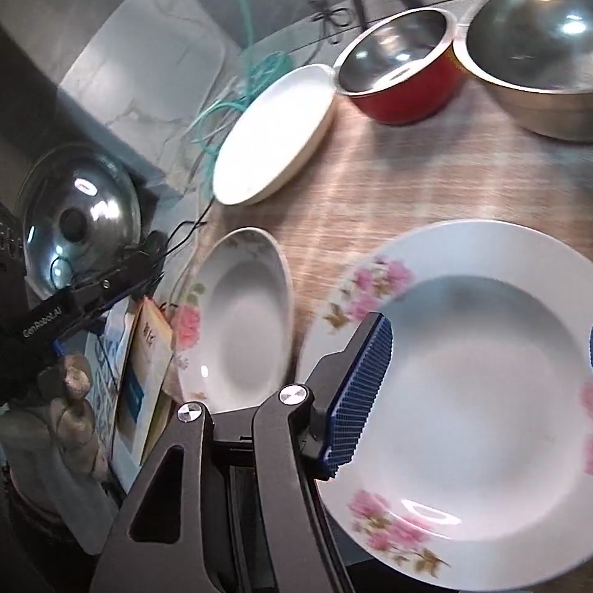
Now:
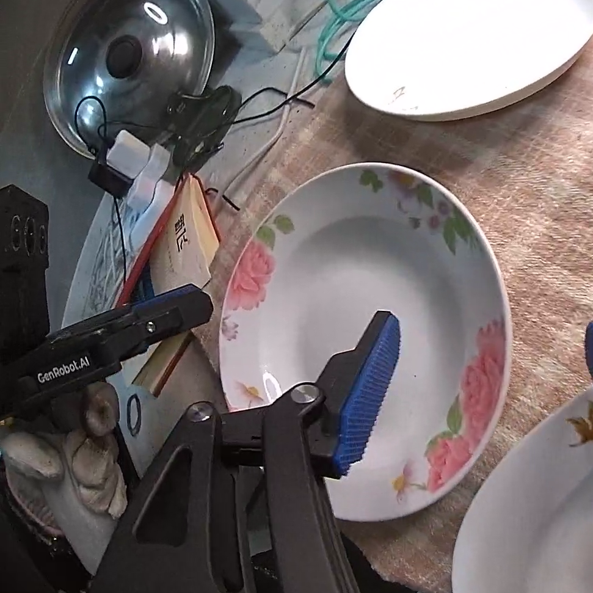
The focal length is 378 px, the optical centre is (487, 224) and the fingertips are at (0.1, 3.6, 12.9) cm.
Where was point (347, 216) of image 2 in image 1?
[229, 268]
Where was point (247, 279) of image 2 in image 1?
[187, 329]
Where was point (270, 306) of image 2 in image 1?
[204, 340]
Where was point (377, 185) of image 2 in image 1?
[235, 244]
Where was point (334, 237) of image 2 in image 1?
[227, 286]
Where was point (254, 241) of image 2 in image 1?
[186, 305]
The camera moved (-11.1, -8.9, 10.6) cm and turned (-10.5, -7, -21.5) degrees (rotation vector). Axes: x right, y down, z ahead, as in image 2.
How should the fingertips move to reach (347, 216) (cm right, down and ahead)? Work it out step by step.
Same point in image 1: (229, 268)
Lens distortion: too large to triangulate
Depth by eye ≈ 19.7 cm
Right of the camera ≈ -7.7 cm
Down from the camera ≈ -0.5 cm
Offset = (right, down, depth) - fingertips = (-7.7, -0.5, 19.7) - (0.1, 3.6, 12.9) = (-7.8, -4.1, 6.8) cm
Between the fingers? no
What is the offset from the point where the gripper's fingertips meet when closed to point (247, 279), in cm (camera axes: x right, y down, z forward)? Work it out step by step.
Same point in image 1: (187, 329)
Lens distortion: too large to triangulate
Depth by eye ≈ 19.4 cm
Right of the camera ≈ -14.6 cm
Down from the camera ≈ 3.3 cm
Offset = (right, down, depth) - fingertips = (-14.6, 3.3, 19.4) - (0.1, 3.6, 12.9) = (-14.7, -0.3, 6.5) cm
Between the fingers? no
